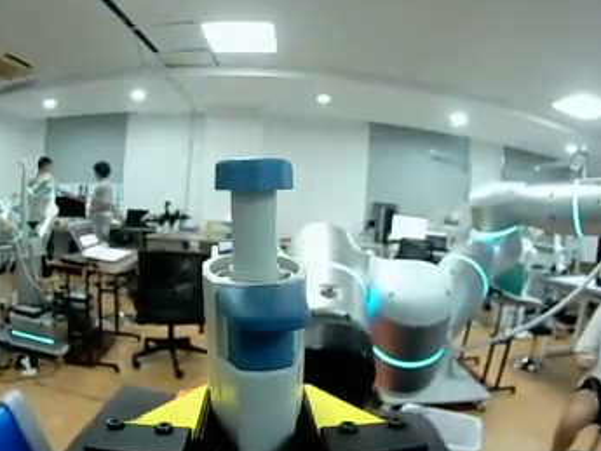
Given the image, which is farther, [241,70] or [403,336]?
[241,70]

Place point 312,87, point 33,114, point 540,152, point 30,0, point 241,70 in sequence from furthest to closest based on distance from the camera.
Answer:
point 540,152 > point 33,114 > point 312,87 > point 241,70 > point 30,0

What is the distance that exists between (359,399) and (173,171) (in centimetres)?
538.6

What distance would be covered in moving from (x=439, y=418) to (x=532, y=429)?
90.2 cm

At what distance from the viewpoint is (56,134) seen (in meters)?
5.017

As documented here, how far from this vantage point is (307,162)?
5369mm

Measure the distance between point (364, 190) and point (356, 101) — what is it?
58.27 inches

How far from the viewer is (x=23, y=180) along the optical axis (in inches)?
92.37

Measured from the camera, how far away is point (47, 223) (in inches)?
100.39

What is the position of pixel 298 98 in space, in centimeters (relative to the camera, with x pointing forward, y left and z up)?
(446.1, -0.8, 159.5)

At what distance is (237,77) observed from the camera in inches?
145.59

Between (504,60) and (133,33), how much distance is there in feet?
10.604

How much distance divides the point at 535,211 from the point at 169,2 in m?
2.643

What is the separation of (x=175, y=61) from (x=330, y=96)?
187.1cm

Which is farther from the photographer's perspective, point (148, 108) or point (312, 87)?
point (148, 108)

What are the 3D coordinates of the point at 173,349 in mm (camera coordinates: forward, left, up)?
(2364, 873, -862)

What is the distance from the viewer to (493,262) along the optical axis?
0.601 metres

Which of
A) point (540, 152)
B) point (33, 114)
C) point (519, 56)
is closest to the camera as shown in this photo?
point (519, 56)

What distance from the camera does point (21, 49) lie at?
247.2 cm

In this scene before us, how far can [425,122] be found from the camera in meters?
5.035

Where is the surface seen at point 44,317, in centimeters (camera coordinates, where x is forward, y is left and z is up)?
(204.8, 175.1, -62.3)

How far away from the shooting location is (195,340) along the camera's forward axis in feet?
9.338

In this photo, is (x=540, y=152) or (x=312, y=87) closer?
(x=312, y=87)
